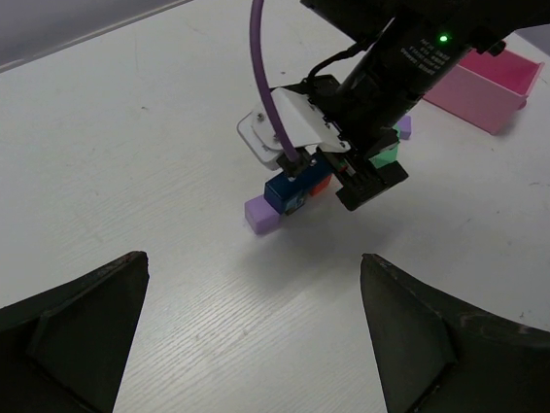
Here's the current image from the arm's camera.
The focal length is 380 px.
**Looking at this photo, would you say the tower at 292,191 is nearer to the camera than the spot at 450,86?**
yes

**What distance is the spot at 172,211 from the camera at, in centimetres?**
approx. 44.6 centimetres

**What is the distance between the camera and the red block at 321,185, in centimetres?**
approx. 45.3 centimetres

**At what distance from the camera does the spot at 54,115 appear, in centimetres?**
approx. 50.3 centimetres

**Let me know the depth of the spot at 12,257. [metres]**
approx. 0.406 metres

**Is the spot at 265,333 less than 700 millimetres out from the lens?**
yes

